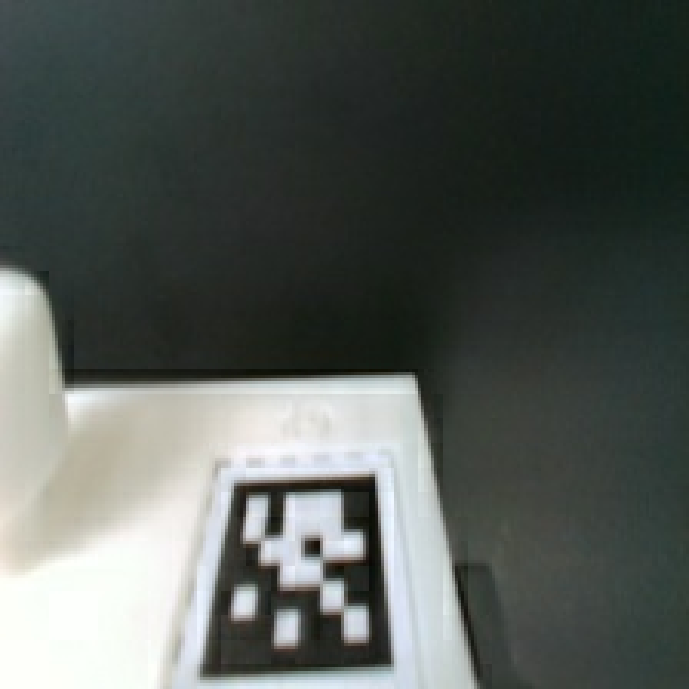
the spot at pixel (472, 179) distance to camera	0.09 meters
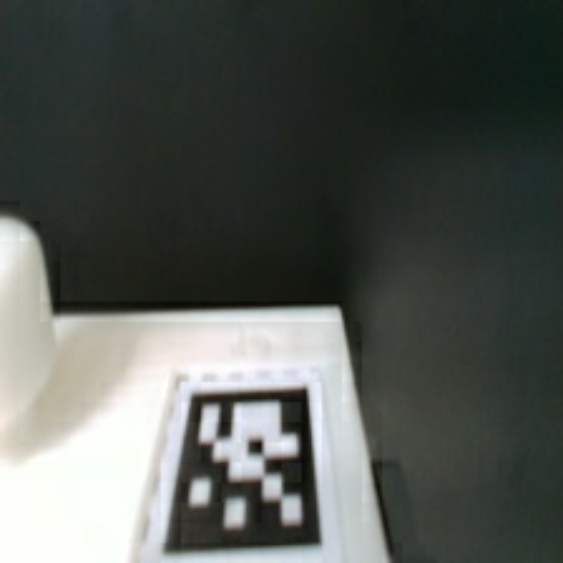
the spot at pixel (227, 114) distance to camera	0.09 meters
